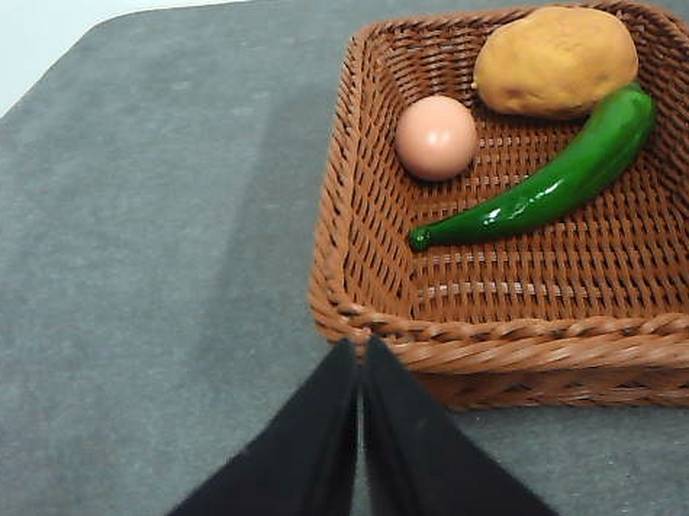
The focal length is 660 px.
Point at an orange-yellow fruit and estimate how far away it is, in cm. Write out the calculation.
Position in the image: (556, 63)
Edge pixels: (476, 63), (637, 63)
Apparent size = 637 - 476 = 161 px
True size: about 9.0 cm
Distance = focal length * true size / apparent size = 660 * 9.0 / 161 = 36.9 cm
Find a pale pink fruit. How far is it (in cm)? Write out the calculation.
Position in the image: (437, 136)
Edge pixels: (417, 101), (454, 175)
Apparent size = sqrt((454 - 417)^2 + (175 - 101)^2) = 83 px
True size: about 4.5 cm
Distance = focal length * true size / apparent size = 660 * 4.5 / 83 = 35.8 cm
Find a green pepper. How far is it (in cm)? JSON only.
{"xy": [546, 180], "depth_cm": 31.2}
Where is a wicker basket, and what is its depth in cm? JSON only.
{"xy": [567, 344], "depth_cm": 19.3}
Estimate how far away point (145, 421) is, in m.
0.259
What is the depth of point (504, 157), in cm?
37.6
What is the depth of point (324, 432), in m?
0.087
